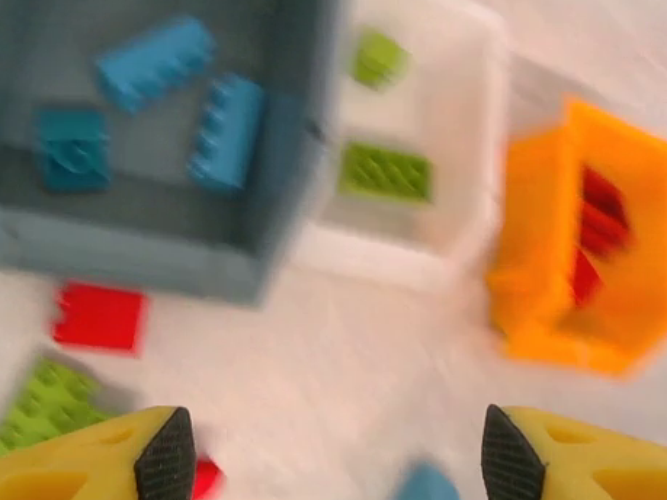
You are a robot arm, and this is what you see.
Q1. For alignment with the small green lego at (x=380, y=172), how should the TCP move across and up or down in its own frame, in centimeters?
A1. Right 3.0 cm and down 6.4 cm.

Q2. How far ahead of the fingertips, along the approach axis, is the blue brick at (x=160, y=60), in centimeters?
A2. 25.4 cm.

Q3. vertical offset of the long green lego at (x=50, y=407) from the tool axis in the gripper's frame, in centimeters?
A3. Down 13.9 cm.

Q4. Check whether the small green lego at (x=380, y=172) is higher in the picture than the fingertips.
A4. Yep.

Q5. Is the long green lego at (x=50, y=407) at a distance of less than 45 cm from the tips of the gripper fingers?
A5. Yep.

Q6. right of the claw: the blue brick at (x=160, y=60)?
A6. Nope.

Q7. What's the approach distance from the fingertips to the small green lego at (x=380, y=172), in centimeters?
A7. 28.5 cm.

